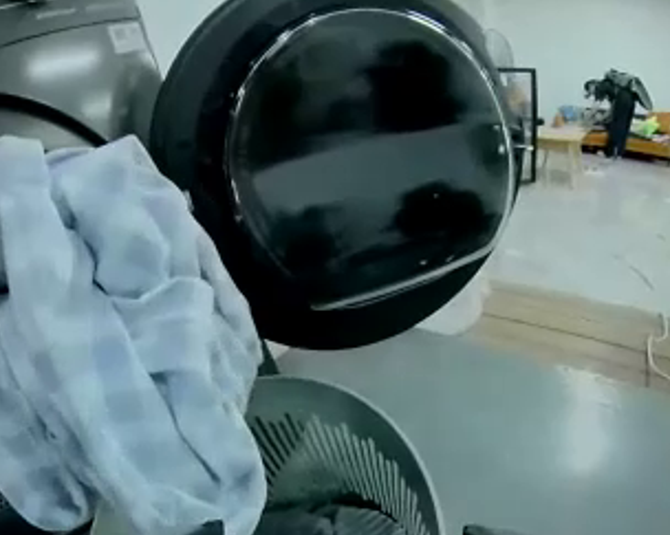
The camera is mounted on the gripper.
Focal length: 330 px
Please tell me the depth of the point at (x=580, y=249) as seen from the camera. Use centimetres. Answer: Close to 177.9 centimetres.
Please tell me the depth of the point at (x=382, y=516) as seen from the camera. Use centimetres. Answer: Close to 37.4 centimetres.
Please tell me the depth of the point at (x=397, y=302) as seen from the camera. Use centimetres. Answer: Close to 47.5 centimetres.
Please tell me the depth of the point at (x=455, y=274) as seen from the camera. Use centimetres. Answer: Close to 49.6 centimetres.
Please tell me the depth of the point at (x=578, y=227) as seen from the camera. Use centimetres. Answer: Close to 208.3 centimetres.
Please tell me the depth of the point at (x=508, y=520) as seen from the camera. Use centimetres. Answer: Close to 37.2 centimetres.
